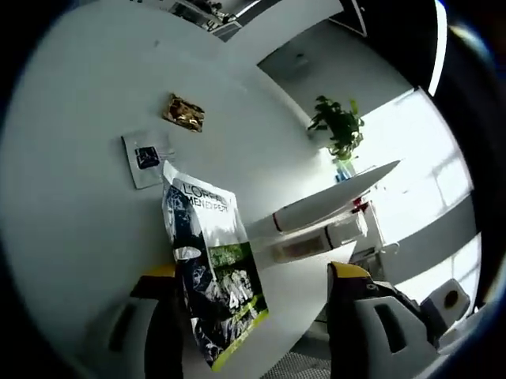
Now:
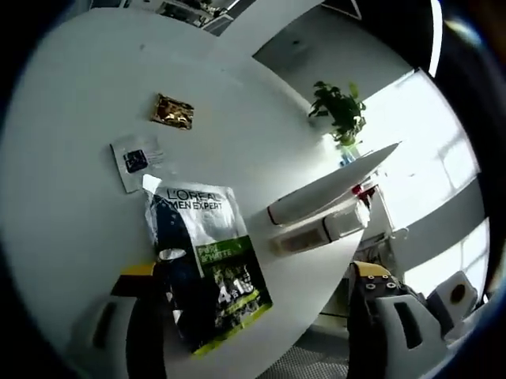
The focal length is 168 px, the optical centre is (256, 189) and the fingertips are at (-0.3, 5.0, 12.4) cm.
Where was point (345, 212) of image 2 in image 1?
[346, 222]
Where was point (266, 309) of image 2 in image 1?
[264, 316]
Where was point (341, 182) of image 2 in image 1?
[344, 194]
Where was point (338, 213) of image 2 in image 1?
[340, 223]
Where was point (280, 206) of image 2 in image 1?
[285, 213]
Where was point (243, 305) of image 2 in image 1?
[247, 312]
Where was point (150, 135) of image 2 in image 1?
[162, 133]
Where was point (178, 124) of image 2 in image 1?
[189, 126]
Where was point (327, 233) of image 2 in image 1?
[329, 240]
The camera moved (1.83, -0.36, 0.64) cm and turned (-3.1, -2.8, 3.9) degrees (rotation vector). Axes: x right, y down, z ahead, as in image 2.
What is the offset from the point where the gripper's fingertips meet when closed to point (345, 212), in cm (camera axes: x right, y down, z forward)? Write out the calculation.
Same point in image 1: (346, 222)
Lens distortion: too large to triangulate
Depth by eye ≈ 15.3 cm
Right of the camera ≈ 9.2 cm
Down from the camera ≈ 2.4 cm
Offset = (right, down, depth) - fingertips = (9.2, 2.4, 15.3) - (-0.3, 5.0, 12.4) = (9.5, -2.6, 2.9) cm
Between the fingers? no
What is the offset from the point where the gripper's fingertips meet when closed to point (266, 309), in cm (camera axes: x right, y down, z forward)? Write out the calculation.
Same point in image 1: (264, 316)
Lens distortion: too large to triangulate
Depth by eye ≈ 15.8 cm
Right of the camera ≈ 1.2 cm
Down from the camera ≈ 14.1 cm
Offset = (right, down, depth) - fingertips = (1.2, 14.1, 15.8) - (-0.3, 5.0, 12.4) = (1.5, 9.1, 3.4) cm
Between the fingers? no
